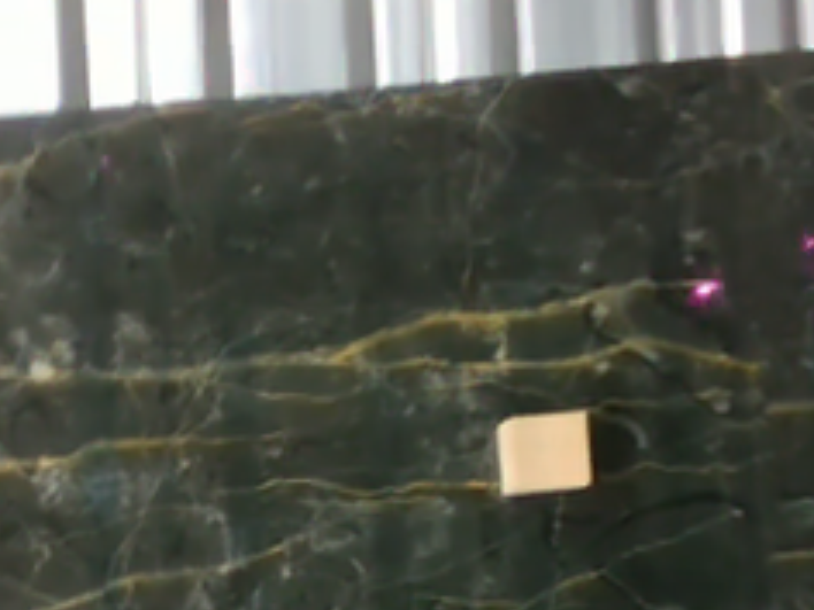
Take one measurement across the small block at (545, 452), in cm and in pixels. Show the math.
Real size ~ 2.4 cm
Edges: (498, 457), (587, 449)
Size in pixels = sqrt((587 - 498)**2 + (457 - 449)**2) = 89 px
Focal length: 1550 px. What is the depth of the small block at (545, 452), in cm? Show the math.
Distance = focal length * real size / size in pixels = 1550 * 2.4 / 89 = 41.8 cm
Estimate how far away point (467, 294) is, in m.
0.43
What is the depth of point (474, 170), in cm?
42.9
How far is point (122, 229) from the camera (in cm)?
42.7
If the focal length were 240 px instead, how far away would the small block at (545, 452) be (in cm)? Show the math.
Distance = focal length * real size / size in pixels = 240 * 2.4 / 89 = 6.5 cm
